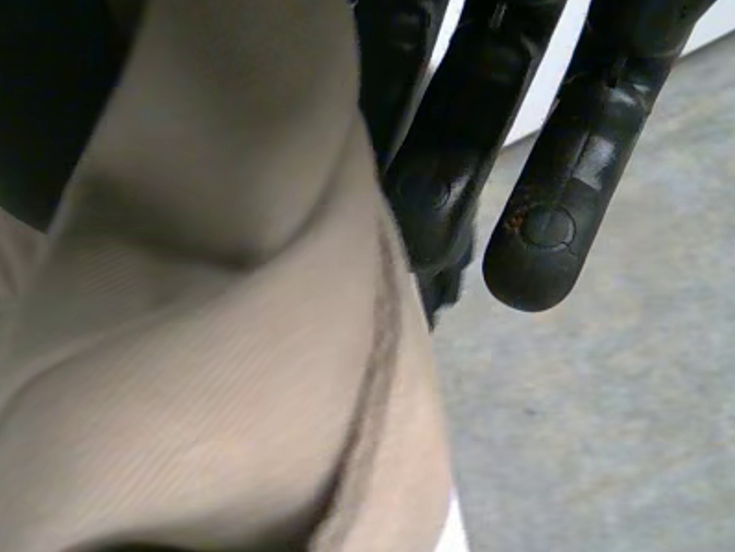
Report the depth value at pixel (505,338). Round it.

about 84 cm

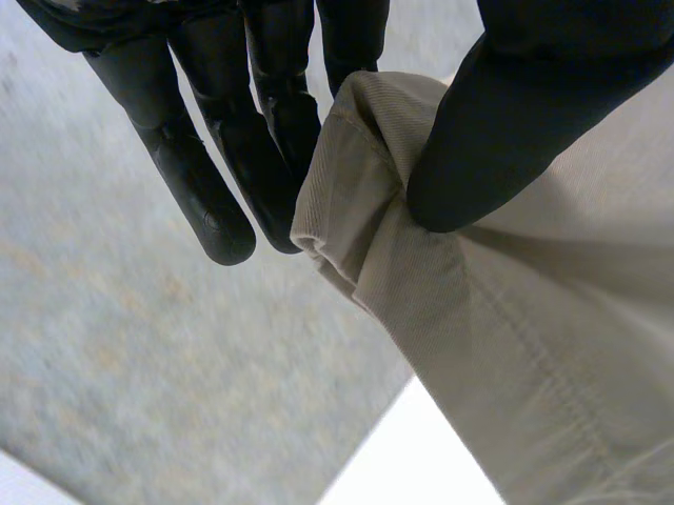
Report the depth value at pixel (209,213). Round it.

about 12 cm

